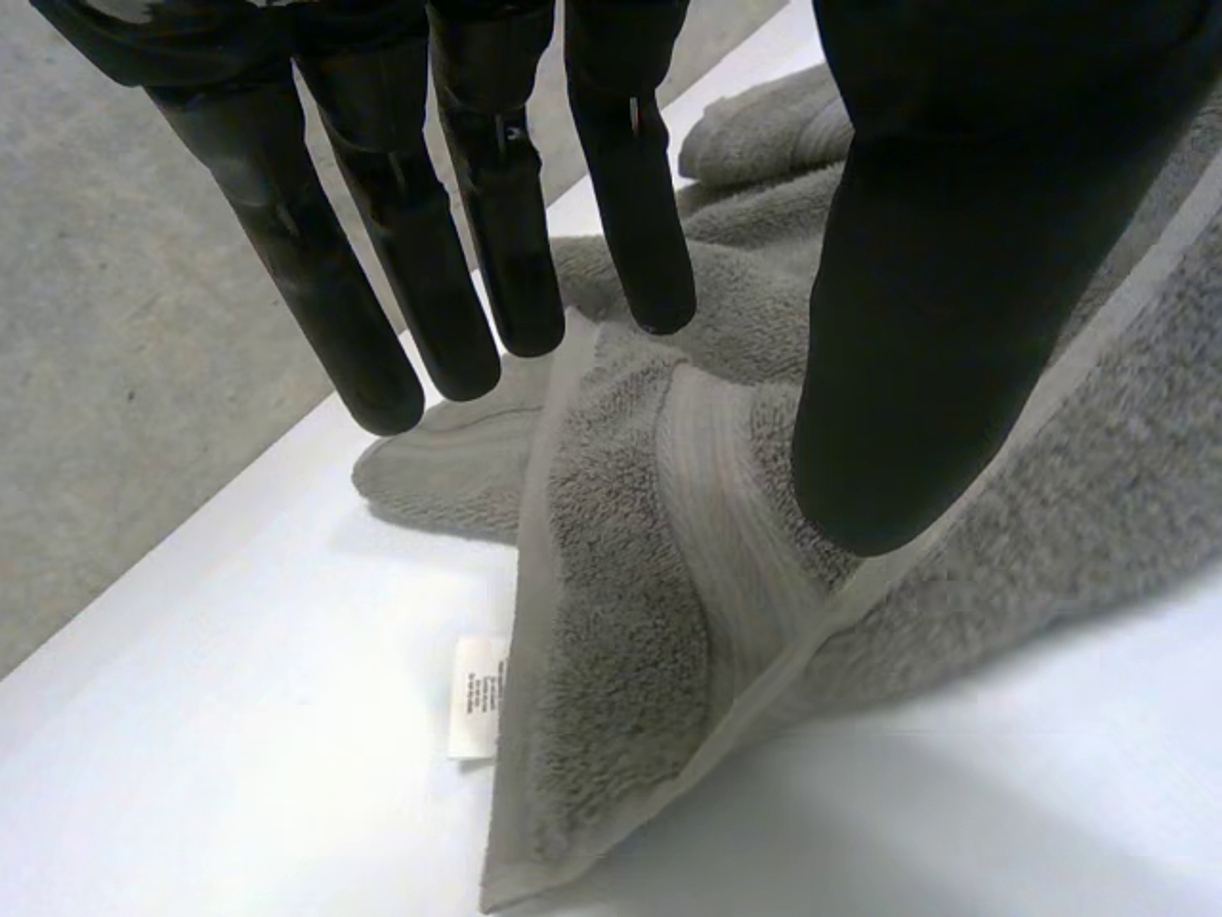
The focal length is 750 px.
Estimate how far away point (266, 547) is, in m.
0.532
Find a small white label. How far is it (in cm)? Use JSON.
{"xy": [480, 698], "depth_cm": 37.3}
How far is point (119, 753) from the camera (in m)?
0.433
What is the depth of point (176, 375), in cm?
59.9
